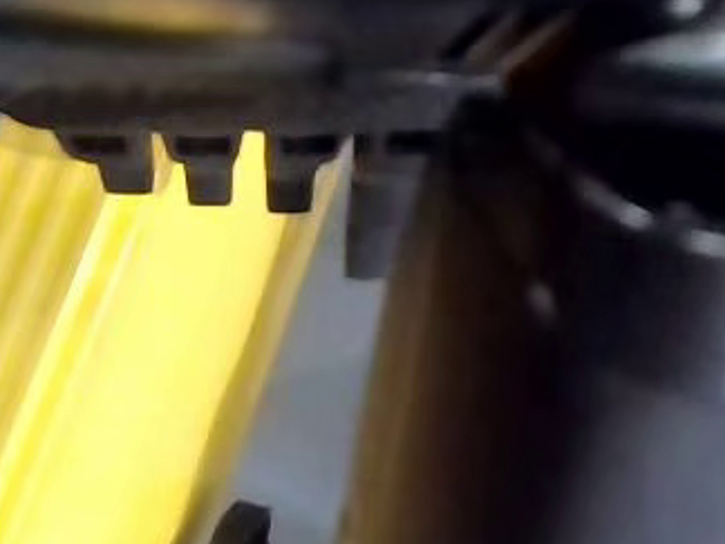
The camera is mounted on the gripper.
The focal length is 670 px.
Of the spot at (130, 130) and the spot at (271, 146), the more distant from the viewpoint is the spot at (271, 146).
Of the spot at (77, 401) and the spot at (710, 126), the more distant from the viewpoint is the spot at (77, 401).
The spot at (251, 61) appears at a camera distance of 53mm.
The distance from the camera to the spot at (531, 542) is 54mm.
